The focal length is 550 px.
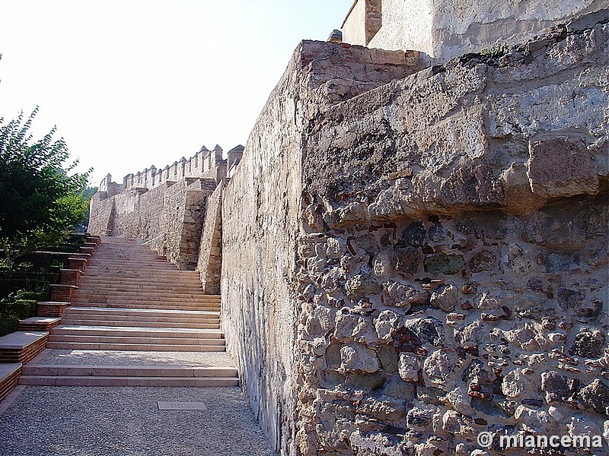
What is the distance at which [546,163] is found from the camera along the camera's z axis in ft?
6.88

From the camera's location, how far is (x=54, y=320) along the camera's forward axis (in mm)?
8906

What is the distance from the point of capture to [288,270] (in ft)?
11.4

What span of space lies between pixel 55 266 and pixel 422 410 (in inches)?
488

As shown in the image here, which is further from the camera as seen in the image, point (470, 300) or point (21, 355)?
point (21, 355)

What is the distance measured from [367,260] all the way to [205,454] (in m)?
2.38

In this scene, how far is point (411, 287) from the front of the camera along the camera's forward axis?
2.56 metres

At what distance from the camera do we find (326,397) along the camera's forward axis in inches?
110

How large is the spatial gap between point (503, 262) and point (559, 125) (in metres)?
0.58

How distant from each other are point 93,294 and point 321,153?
31.2 ft

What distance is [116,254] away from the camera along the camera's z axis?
52.9 ft

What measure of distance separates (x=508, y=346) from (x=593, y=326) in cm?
33

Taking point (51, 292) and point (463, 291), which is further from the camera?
point (51, 292)

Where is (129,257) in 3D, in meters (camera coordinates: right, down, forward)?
(-5.12, 0.86, 16.05)

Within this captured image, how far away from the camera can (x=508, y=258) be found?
2258 millimetres

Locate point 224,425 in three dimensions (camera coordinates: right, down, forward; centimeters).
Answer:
(-72, 179, 498)

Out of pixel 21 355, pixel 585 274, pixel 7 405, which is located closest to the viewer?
pixel 585 274

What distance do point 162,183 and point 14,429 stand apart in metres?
18.7

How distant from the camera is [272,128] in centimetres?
439

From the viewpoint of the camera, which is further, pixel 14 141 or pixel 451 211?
pixel 14 141

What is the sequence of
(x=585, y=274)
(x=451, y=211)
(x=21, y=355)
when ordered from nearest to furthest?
1. (x=585, y=274)
2. (x=451, y=211)
3. (x=21, y=355)

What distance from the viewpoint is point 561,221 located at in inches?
83.7

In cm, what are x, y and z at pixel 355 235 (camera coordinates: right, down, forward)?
(26, 4, 282)
